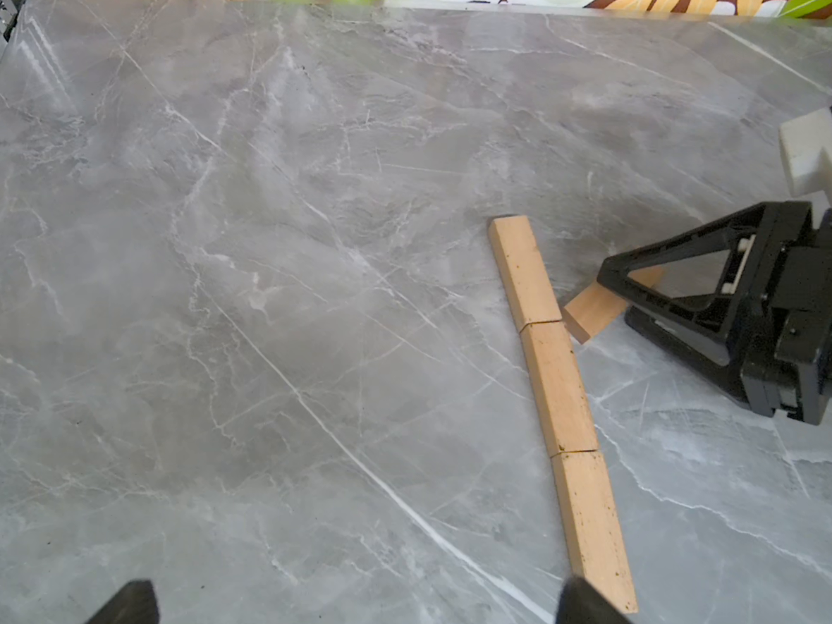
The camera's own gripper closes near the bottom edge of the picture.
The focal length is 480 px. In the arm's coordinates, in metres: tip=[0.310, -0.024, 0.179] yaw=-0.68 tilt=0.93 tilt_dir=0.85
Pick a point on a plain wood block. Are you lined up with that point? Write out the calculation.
Plain wood block: at (556, 383)
Where the gripper would land if it went straight down: (336, 597)
Error right in the image ~ 0.129 m
Error up in the image ~ 0.107 m
Image right, in the arm's axes = (cos(yaw), sin(yaw)) = (cos(-0.68), sin(-0.68)) = (0.778, -0.629)
Image up, in the arm's axes = (-sin(yaw), cos(yaw)) = (0.629, 0.778)
Move = error right * image right + error up * image up = 0.129 * (0.778, -0.629) + 0.107 * (0.629, 0.778) = (0.168, 0.002) m
New position = tip + move = (0.310, -0.024) + (0.168, 0.002) = (0.478, -0.022) m
Distance to move = sqrt(0.168**2 + 0.002**2) = 0.168 m
Lined up (within 0.02 m)? 0.168 >= 0.02, so no
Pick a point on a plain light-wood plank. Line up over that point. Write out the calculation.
Plain light-wood plank: at (533, 300)
Where the gripper would land if it went straight down: (336, 597)
Error right in the image ~ 0.123 m
Error up in the image ~ 0.158 m
Image right, in the arm's axes = (cos(yaw), sin(yaw)) = (cos(-0.68), sin(-0.68)) = (0.778, -0.629)
Image up, in the arm's axes = (-sin(yaw), cos(yaw)) = (0.629, 0.778)
Move = error right * image right + error up * image up = 0.123 * (0.778, -0.629) + 0.158 * (0.629, 0.778) = (0.195, 0.046) m
New position = tip + move = (0.310, -0.024) + (0.195, 0.046) = (0.505, 0.022) m
Distance to move = sqrt(0.195**2 + 0.046**2) = 0.200 m
Lined up already (within 0.02 m)? 0.200 >= 0.02, so no
